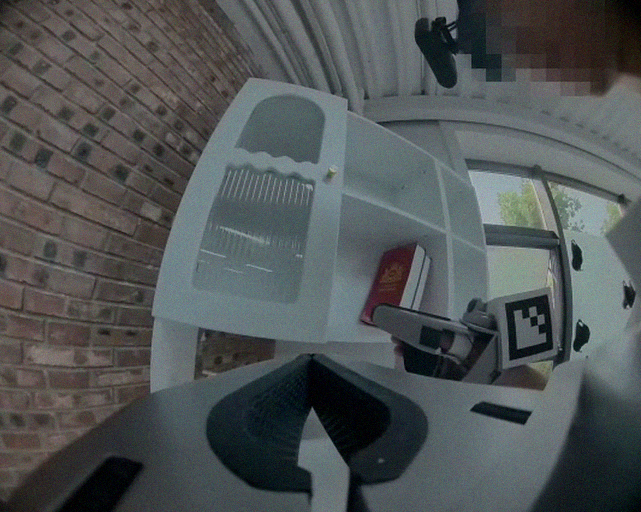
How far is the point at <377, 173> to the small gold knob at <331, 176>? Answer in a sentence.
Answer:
The segment joining the point at <377, 173> and the small gold knob at <331, 176> has a length of 466 mm.
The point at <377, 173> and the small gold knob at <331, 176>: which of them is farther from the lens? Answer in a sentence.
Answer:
Of the point at <377, 173> and the small gold knob at <331, 176>, the camera is farther from the point at <377, 173>.
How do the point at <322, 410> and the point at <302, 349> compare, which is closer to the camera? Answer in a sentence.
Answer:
For the point at <322, 410> versus the point at <302, 349>, closer to the camera is the point at <322, 410>.
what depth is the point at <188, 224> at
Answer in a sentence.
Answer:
Seen from the camera, the point at <188, 224> lies at a depth of 271 mm.
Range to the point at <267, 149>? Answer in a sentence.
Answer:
From where the picture was taken, the point at <267, 149> is about 359 mm away.
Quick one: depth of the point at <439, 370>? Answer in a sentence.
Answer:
Measured from the camera, the point at <439, 370> is 173 mm away.
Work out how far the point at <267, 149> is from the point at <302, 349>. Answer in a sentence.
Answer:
The segment joining the point at <267, 149> and the point at <302, 349> has a length of 1005 mm.
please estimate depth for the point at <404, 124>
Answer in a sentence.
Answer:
The distance from the camera to the point at <404, 124> is 1232 mm.
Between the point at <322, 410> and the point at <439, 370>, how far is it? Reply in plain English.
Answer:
Straight-line distance, the point at <439, 370> to the point at <322, 410>: 176 mm.
